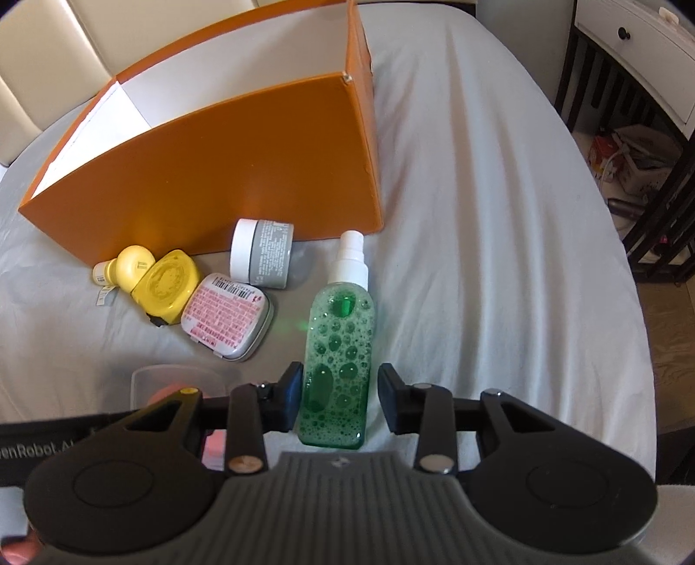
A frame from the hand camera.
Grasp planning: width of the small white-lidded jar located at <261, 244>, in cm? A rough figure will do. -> Looks like 3 cm.
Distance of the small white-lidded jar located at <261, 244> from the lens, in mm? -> Approximately 181 mm.
